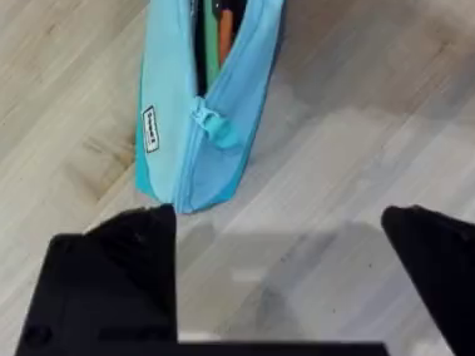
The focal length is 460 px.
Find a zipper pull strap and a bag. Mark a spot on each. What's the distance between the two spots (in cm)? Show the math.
Zipper pull strap: at (221, 133), depth ≈ 28.1 cm
Bag: at (196, 129), depth ≈ 27.4 cm
Gap in the image plane ≈ 1.6 cm
Depth gap = 28.1 - 27.4 = 0.7 cm
Straight-line distance = √(gap in the image plane² + depth gap²) = √(1.6² + 0.7²) = 1.7 cm
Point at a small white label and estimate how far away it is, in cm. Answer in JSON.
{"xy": [148, 115], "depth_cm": 32.9}
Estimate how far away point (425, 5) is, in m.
0.355
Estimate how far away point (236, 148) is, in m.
0.314
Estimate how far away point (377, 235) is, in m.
0.331
